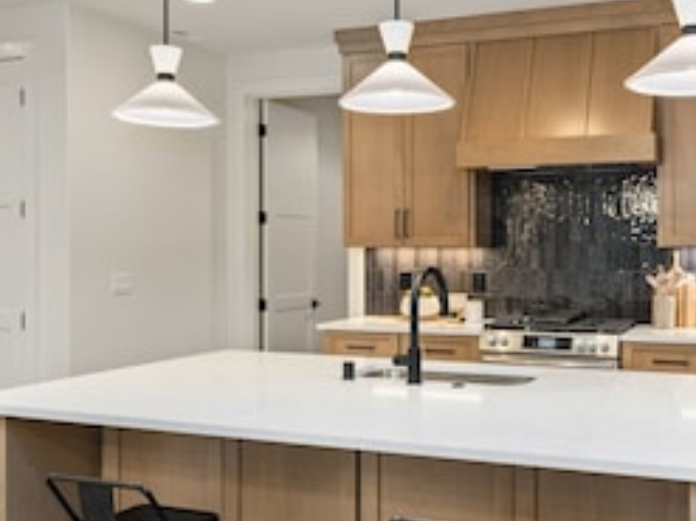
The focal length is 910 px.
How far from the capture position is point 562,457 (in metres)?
1.81

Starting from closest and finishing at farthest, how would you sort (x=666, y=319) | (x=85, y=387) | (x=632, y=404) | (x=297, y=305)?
1. (x=632, y=404)
2. (x=85, y=387)
3. (x=666, y=319)
4. (x=297, y=305)

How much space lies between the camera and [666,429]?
6.59 ft

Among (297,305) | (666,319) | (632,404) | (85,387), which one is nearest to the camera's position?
(632,404)

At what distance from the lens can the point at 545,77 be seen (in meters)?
4.83

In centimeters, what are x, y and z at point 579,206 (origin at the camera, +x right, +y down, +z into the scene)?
(135, -31, 515)

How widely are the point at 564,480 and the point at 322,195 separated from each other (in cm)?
515

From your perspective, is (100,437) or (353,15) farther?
(353,15)

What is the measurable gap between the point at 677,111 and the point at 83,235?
3218 mm

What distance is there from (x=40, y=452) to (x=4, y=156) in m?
2.88

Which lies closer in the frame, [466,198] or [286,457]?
[286,457]

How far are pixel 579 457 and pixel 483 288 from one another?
3647 mm

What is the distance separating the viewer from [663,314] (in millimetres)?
4663

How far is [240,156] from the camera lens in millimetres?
6169

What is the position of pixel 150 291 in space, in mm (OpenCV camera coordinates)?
(-1145, 186, 5570)

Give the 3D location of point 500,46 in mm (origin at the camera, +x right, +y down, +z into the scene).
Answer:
(860, -1195, 5012)

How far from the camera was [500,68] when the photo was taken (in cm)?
498

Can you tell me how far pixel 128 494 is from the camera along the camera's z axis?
9.67 feet

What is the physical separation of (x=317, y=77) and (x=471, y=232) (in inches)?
59.8

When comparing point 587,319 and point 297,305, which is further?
point 297,305

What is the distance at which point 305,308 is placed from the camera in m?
6.71

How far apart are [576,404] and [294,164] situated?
4.46m

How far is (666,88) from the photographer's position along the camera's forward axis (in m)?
2.52
